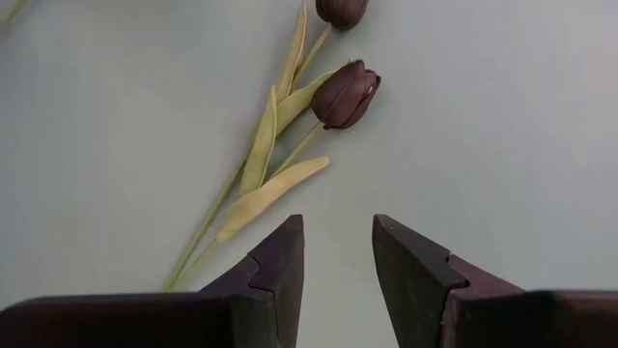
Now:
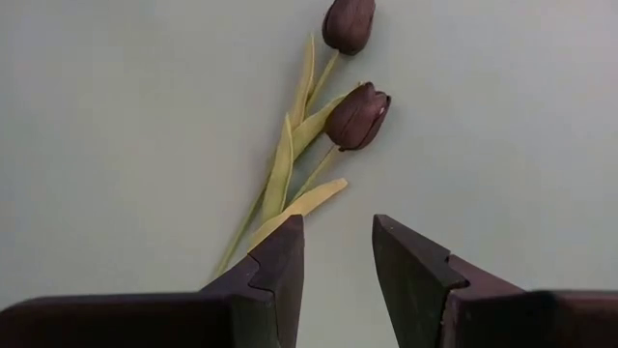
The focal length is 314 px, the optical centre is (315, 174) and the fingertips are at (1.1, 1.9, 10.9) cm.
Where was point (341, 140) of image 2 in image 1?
[326, 117]
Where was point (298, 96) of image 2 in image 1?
[286, 68]
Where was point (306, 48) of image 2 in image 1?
[298, 18]
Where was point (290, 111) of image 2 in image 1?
[276, 84]
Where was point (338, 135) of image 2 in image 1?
[324, 112]
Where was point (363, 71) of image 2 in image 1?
[355, 48]
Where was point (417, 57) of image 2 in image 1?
[411, 40]
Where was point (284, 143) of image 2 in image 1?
[268, 116]
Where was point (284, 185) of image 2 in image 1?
[265, 158]
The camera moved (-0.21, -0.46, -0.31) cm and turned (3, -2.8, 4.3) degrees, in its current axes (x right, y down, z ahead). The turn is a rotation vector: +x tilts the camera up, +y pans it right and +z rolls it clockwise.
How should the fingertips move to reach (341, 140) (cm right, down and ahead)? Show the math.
In image 1: (326, 117)
Lens distortion: small
With the camera's turn undone = (326, 117) rotated by (-3, 2.8, -4.3) degrees = (338, 132)
Shift in y = 132 - 140 = -8 px, too small to triangulate
Estimated depth ≈ 20.7 cm
Right of the camera = (x - centre x) * depth / focal length = (341 - 315) * 20.7 / 314 = 1.7 cm
Down from the camera = (y - centre y) * depth / focal length = (140 - 174) * 20.7 / 314 = -2.2 cm
From the fingertips = (right, down, depth) - fingertips = (1.7, -2.2, 20.7) - (1.1, 1.9, 10.9) = (0.6, -4.1, 9.8) cm
Between the fingers? no
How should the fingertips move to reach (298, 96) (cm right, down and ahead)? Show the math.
In image 1: (286, 68)
Lens distortion: small
With the camera's turn undone = (286, 68) rotated by (-3, 2.8, -4.3) degrees = (295, 88)
Shift in y = 88 - 96 = -8 px, too small to triangulate
Estimated depth ≈ 22.4 cm
Right of the camera = (x - centre x) * depth / focal length = (298 - 315) * 22.4 / 314 = -1.2 cm
Down from the camera = (y - centre y) * depth / focal length = (96 - 174) * 22.4 / 314 = -5.6 cm
From the fingertips = (right, down, depth) - fingertips = (-1.2, -5.6, 22.4) - (1.1, 1.9, 10.9) = (-2.3, -7.5, 11.5) cm
Between the fingers? no
